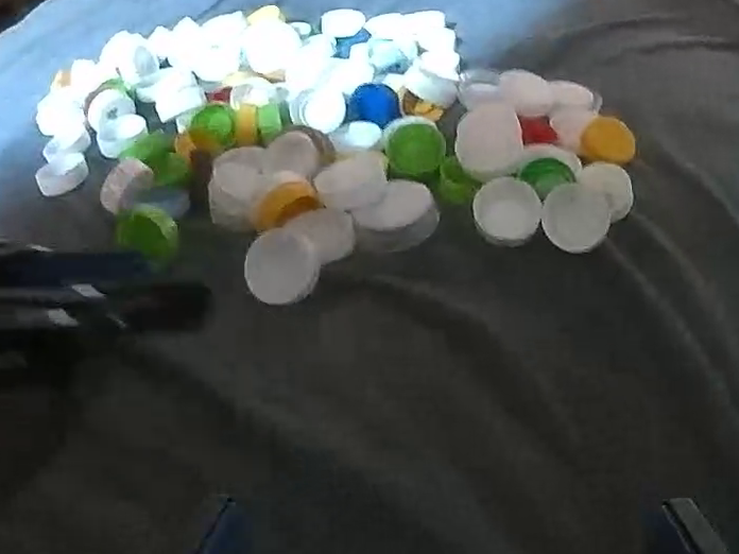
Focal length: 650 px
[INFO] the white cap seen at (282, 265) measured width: 3.2 cm
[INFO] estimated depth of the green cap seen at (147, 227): 28.0 cm
